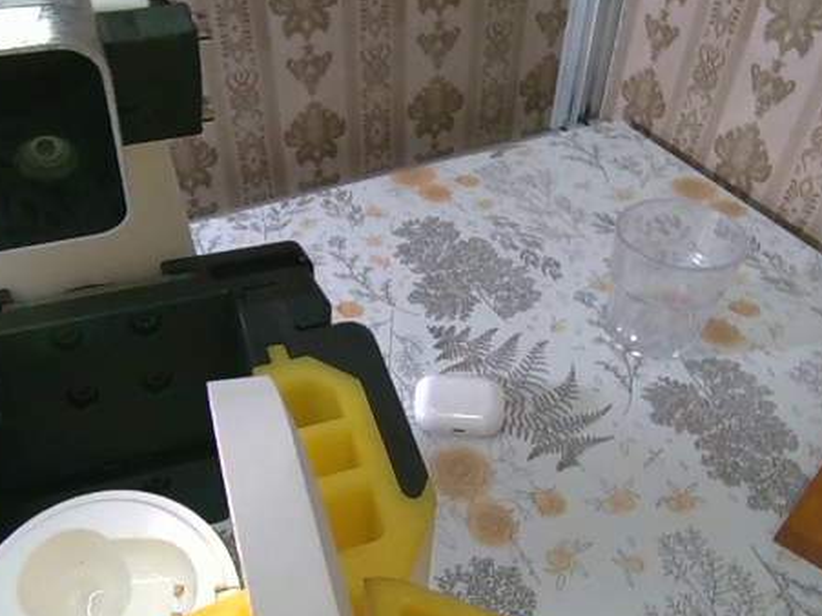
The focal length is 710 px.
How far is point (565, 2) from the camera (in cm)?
76.5
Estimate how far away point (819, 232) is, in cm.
60.8
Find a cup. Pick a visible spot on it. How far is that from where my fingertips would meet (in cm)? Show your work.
Where the fingertips would meet: at (336, 613), depth ≈ 9.3 cm
Cup: at (660, 232), depth ≈ 51.3 cm
Ahead = object depth - fingertip depth = 51.3 - 9.3 = 42.0 cm
Right of the fingertips ≈ 24.0 cm
Down from the fingertips ≈ -11.5 cm
Straight-line distance = √(ahead² + right² + down²) = √(42.0² + 24.0² + (-11.5)²) = 49.7 cm
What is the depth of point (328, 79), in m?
0.727
